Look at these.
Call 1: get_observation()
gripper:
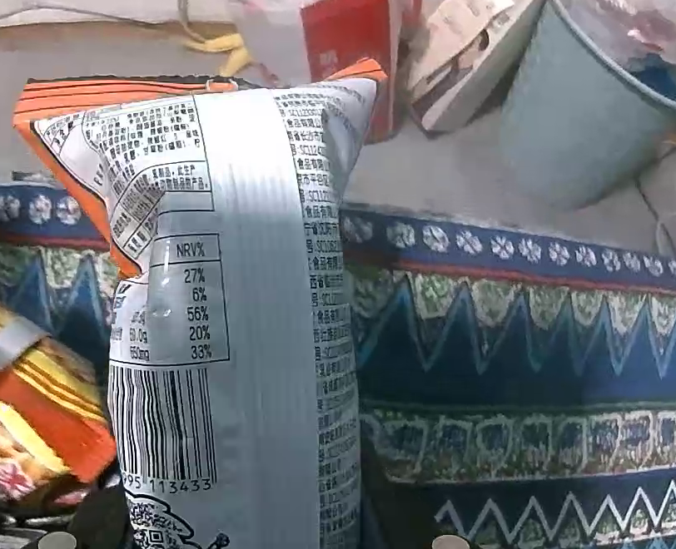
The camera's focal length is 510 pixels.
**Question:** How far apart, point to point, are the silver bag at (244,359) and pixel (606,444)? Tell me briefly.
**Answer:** Looks like 177 mm.

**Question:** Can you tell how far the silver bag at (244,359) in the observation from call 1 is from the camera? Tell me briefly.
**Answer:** Looks like 84 mm.

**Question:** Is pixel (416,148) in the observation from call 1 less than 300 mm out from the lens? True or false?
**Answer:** false

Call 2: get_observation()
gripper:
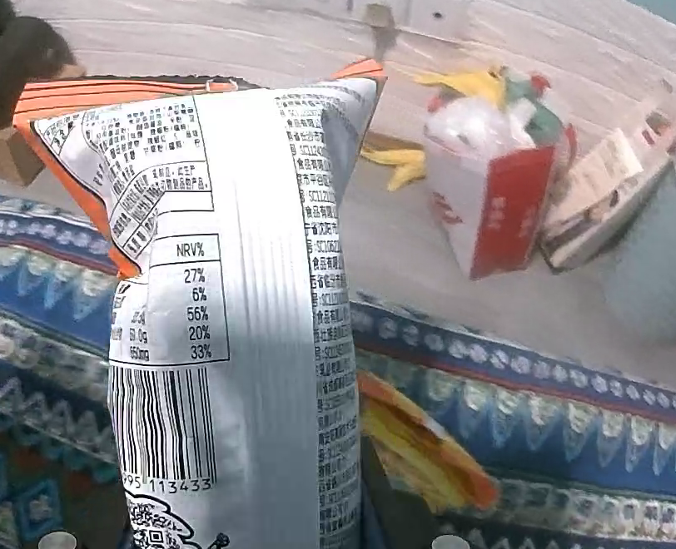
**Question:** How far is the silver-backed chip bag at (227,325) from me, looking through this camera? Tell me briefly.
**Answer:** I'd say 82 mm.

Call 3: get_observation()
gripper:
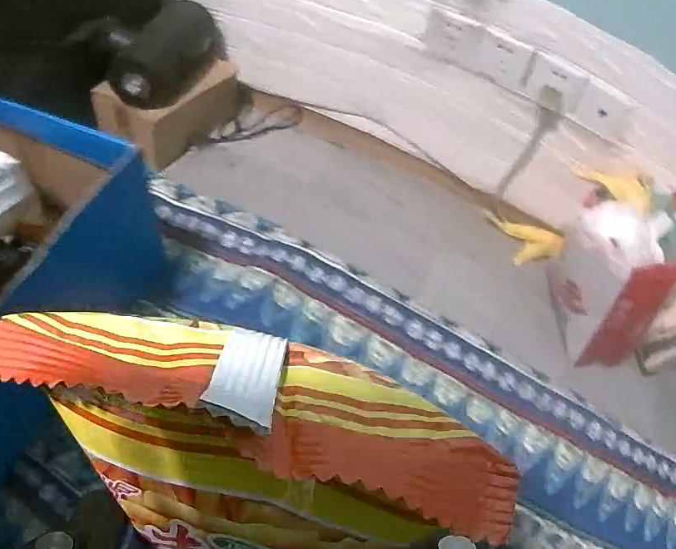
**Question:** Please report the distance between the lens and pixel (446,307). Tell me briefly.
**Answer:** I'd say 808 mm.

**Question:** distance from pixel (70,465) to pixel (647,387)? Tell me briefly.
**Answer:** About 885 mm, straight-line.

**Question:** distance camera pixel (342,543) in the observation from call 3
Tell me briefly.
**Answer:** The depth is 80 mm.

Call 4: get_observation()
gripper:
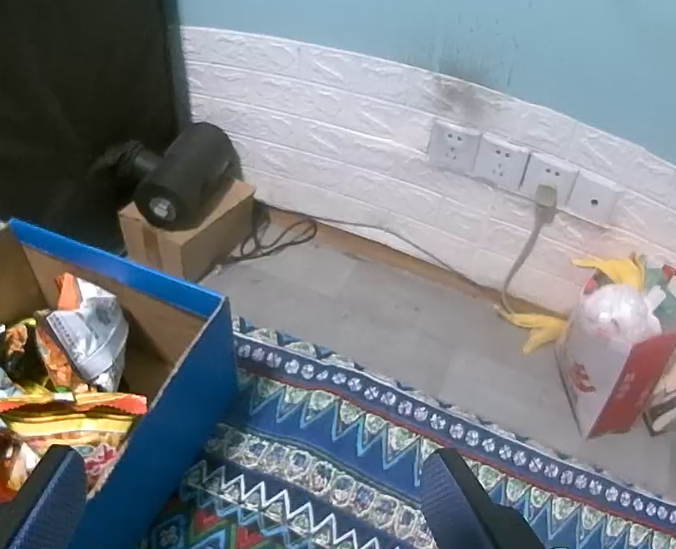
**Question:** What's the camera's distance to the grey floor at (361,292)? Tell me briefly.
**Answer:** That's 994 mm.

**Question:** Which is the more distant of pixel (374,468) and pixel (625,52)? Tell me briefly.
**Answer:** I'd go with pixel (625,52).

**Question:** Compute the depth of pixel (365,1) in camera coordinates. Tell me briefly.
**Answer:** It's roughly 735 mm from the lens.

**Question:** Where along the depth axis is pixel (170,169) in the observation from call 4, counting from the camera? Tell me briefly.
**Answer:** Estimated at 884 mm.

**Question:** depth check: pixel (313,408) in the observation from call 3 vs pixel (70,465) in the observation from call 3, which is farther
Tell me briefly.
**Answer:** Pixel (70,465) in the observation from call 3 is farther.

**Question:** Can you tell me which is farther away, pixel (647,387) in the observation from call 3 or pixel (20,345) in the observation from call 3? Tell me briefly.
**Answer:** pixel (647,387) in the observation from call 3

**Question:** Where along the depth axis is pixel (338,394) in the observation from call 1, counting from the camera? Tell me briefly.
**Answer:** Its depth is about 90 mm.

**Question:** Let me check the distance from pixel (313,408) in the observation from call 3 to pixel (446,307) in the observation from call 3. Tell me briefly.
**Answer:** It's about 750 mm.

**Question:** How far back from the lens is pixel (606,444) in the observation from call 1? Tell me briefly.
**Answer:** Looks like 188 mm.

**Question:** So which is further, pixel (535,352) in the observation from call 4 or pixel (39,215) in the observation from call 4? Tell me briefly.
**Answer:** It would be pixel (535,352) in the observation from call 4.

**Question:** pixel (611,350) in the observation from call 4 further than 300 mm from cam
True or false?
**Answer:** true

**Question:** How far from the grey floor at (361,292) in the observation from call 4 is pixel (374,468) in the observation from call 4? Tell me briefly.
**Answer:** It comes to 652 mm.

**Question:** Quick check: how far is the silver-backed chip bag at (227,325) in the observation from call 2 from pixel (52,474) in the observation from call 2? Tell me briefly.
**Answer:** About 236 mm.

